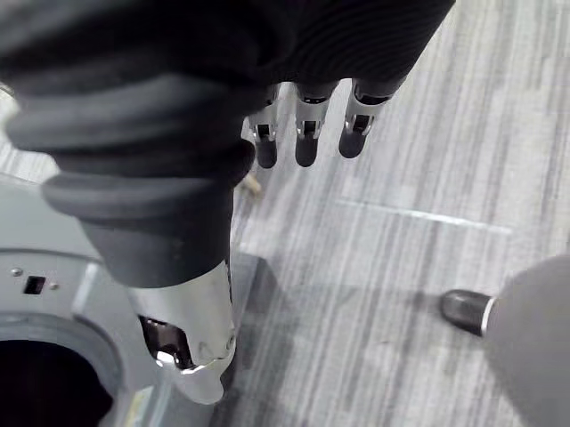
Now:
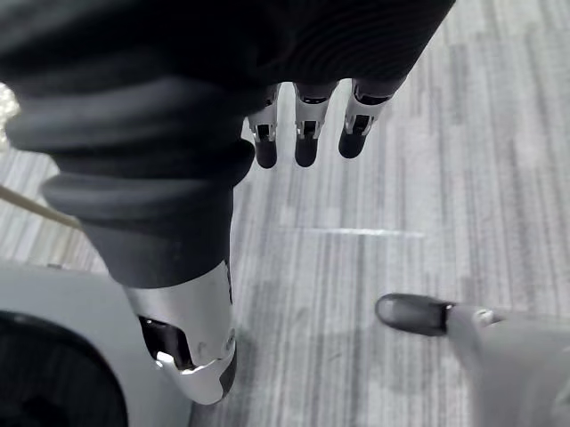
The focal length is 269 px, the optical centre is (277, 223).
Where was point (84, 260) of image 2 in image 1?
hidden
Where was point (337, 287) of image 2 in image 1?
[396, 273]
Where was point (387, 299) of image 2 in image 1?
[454, 295]
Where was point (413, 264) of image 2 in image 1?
[493, 264]
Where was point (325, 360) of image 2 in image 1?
[371, 344]
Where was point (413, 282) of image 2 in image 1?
[489, 282]
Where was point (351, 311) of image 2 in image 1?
[409, 301]
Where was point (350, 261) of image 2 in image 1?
[417, 247]
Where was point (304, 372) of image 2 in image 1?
[346, 350]
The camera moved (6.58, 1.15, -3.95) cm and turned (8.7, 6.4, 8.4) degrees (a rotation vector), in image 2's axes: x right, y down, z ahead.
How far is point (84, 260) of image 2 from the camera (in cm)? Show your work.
Same point in image 1: hidden, so can't triangulate
Estimated depth ~ 84.3 cm
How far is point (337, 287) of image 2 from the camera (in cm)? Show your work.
Same point in image 1: (396, 273)
Lens distortion: small
With the camera's turn undone = (396, 273) rotated by (-8.7, -6.4, -8.4) degrees = (374, 298)
Parallax in x = 374 - 337 = 37 px
Pixels from centre = 374 - 277 = 97 px
Depth = (focal length * move right - pixels from centre * move ahead) / parallax = (269 * 6.58 - 97 * (-3.95)) / 37 = (1770.02 - (-383.15)) / 37 = 2153.17 / 37 = 58.2 cm
